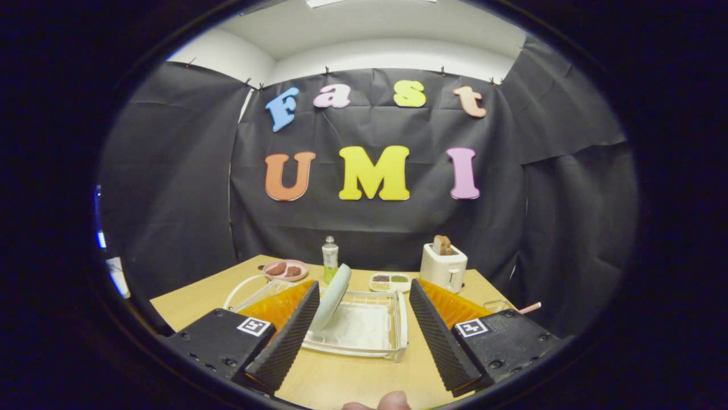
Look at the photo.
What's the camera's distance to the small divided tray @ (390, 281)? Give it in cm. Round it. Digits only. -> 66
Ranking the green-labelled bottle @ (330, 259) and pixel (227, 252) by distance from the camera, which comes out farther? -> pixel (227, 252)
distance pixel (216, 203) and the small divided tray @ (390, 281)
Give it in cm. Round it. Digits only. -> 104
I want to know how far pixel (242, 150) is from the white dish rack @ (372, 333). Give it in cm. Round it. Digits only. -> 123
